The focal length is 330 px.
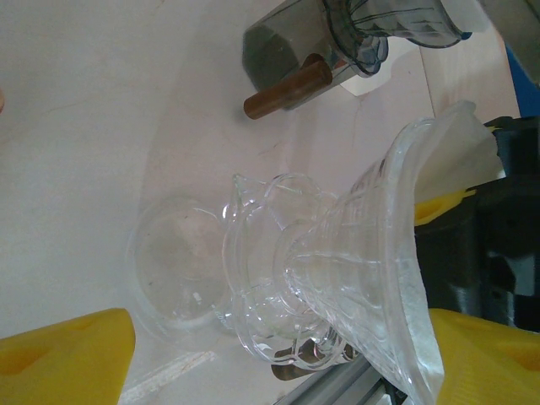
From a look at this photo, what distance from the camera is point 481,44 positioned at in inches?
24.34

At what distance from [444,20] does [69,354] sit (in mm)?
258

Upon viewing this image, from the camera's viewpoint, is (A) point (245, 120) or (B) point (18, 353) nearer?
(B) point (18, 353)

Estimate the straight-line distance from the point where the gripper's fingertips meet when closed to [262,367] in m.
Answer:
0.213

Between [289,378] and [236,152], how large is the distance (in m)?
0.186

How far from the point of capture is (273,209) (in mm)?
160

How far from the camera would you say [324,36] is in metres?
0.254

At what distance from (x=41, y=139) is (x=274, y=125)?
0.662ft

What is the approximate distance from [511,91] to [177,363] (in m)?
0.699

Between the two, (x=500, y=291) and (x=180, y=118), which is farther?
(x=180, y=118)

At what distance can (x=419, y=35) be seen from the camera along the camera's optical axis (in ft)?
0.771

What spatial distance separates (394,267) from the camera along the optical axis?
89 mm

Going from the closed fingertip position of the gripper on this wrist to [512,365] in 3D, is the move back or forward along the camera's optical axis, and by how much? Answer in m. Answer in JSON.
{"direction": "back", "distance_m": 0.032}

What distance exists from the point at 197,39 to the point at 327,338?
0.258m

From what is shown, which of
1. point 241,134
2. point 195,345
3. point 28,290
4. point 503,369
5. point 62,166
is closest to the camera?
point 503,369

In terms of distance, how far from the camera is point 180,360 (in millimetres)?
232

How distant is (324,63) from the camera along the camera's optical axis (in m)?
0.245

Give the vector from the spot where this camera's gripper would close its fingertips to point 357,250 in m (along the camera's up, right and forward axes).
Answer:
(0.020, 0.026, 0.011)

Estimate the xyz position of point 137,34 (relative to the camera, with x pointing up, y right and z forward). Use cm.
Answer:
(12.6, -10.0, 24.8)

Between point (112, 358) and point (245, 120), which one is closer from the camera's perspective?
point (112, 358)

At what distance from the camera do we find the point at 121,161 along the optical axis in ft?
0.743

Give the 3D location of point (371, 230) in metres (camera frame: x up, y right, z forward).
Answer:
(-0.009, 0.030, 0.098)

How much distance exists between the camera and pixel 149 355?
21.9 cm

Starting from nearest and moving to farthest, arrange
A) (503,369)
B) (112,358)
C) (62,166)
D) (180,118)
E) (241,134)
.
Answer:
1. (503,369)
2. (112,358)
3. (62,166)
4. (180,118)
5. (241,134)

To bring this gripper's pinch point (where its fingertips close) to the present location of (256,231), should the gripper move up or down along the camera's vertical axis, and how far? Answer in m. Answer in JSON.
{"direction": "up", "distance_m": 0.021}

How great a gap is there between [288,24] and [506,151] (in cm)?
20.3

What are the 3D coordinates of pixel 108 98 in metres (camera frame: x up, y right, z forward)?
(0.071, -0.111, 0.226)
